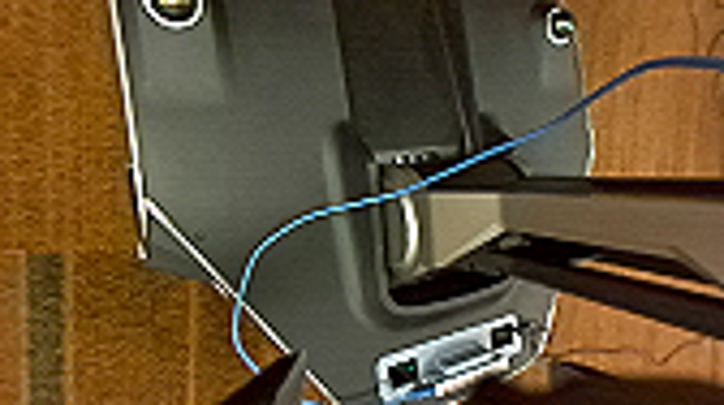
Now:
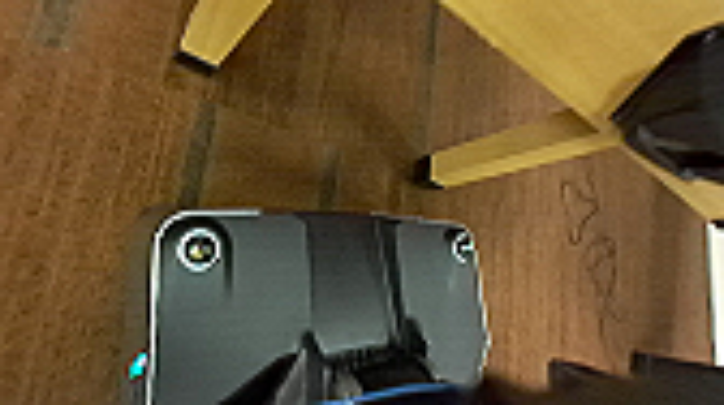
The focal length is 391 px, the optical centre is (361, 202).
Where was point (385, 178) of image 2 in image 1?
out of view
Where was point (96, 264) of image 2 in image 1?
[95, 84]
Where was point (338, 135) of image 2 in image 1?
out of view
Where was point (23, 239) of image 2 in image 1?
[1, 52]
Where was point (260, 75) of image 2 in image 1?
out of view
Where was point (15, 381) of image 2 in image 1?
[37, 213]
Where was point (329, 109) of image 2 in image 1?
out of view
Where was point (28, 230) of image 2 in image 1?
[3, 41]
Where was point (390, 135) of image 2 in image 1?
out of view
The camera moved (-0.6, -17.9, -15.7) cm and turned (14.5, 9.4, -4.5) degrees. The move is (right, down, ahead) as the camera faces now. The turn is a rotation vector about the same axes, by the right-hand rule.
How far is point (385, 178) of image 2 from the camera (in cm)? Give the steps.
In image 1: out of view, so can't triangulate
Depth ≈ 110.1 cm
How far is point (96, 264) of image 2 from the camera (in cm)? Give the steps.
In image 1: (95, 84)
Lens distortion: small
With the camera's turn undone = (95, 84) rotated by (-14.5, -9.4, 4.5) degrees = (14, 153)
Disparity in y = 153 - 264 = -111 px
Pixels from centre = 153 - 202 = -49 px
Depth = (focal length * move down - pixels from centre * move ahead) / disparity = (391 * (-17.9) - (-49) * (-15.7)) / (-111) = (-6998.9 - 769.3) / (-111) = -7768.2 / (-111) = 70.0 cm
